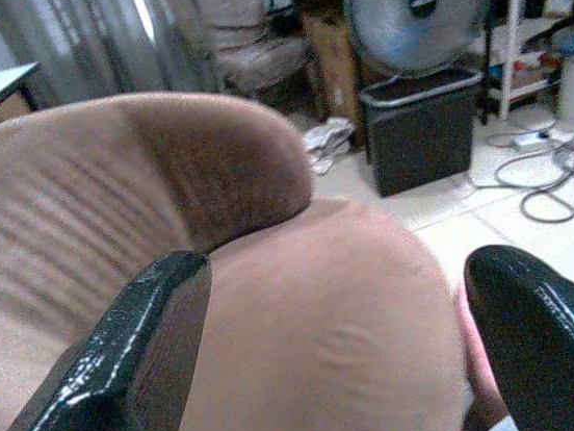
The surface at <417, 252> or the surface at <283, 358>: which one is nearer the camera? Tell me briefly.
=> The surface at <283, 358> is nearer the lens.
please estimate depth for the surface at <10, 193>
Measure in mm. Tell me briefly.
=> Depth: 622 millimetres.
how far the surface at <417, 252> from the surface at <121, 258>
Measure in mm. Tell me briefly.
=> Best guess: 504 millimetres.
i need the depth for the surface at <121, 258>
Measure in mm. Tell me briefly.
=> Looks like 700 millimetres.
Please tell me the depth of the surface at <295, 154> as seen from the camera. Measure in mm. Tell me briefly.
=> The camera is 883 millimetres from the surface at <295, 154>.
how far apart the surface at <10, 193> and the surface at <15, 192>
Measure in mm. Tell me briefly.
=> The distance is about 6 millimetres.
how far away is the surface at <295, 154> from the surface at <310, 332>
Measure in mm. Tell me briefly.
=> The distance is about 400 millimetres.
